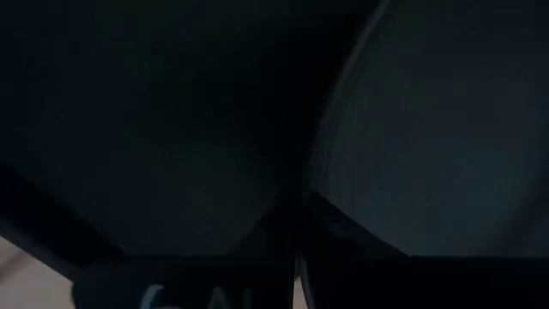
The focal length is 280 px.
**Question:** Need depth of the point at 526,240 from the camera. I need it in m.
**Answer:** Estimated at 0.172 m.

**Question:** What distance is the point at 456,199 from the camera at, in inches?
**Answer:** I'd say 5.9 in.

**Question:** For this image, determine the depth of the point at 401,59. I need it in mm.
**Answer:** I'd say 122 mm.

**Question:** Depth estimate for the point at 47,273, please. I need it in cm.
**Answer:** About 17.5 cm from the camera.

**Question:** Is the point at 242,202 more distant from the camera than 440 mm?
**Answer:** no

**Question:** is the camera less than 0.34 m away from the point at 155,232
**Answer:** yes

